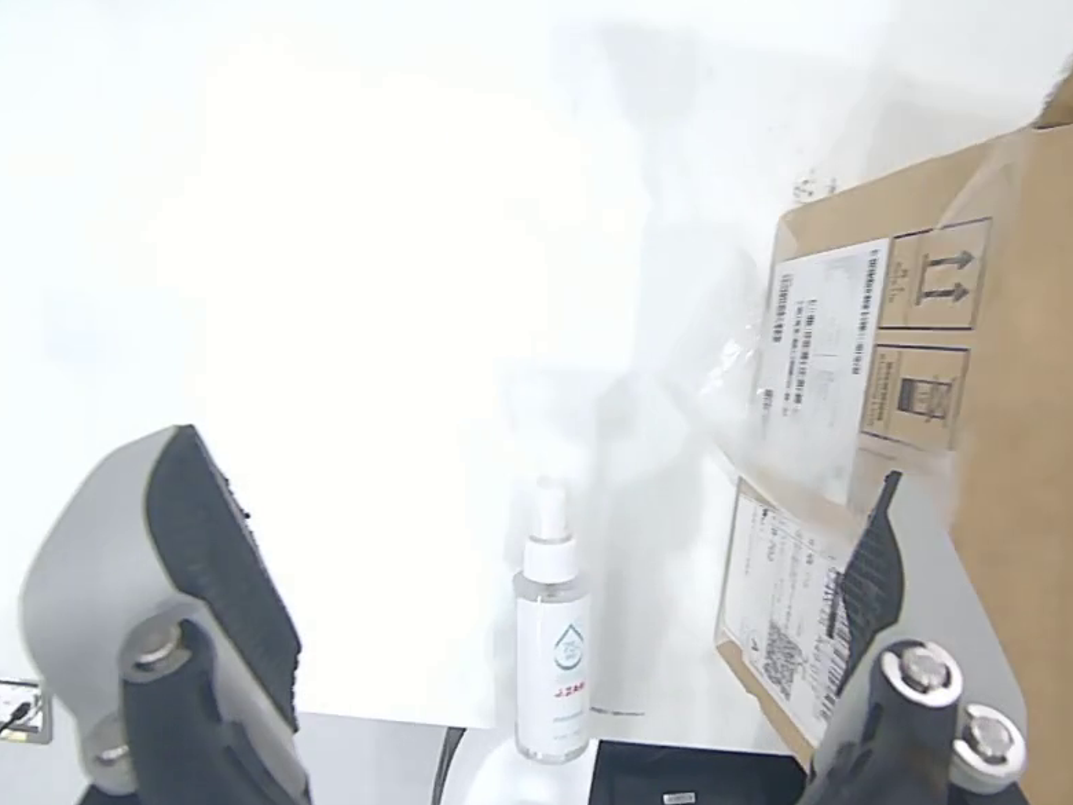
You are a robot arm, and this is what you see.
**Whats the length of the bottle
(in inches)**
5.6

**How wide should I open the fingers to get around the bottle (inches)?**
1.4

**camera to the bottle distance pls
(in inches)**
12.4

